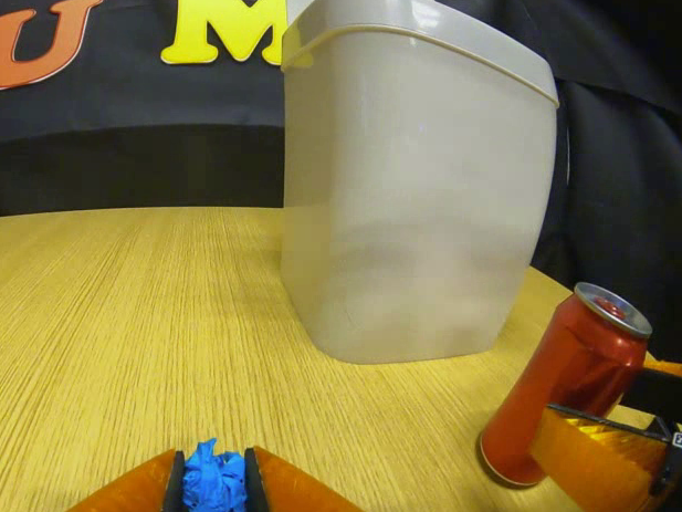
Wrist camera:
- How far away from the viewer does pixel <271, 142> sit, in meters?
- 0.586 m.
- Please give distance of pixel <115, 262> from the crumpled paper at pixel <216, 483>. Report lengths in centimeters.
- 29.5 cm.
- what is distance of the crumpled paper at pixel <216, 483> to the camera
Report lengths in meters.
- 0.094 m.
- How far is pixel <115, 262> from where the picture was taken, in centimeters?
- 30.5 cm.
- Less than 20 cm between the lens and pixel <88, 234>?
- No.
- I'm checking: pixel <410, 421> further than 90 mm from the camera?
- Yes.
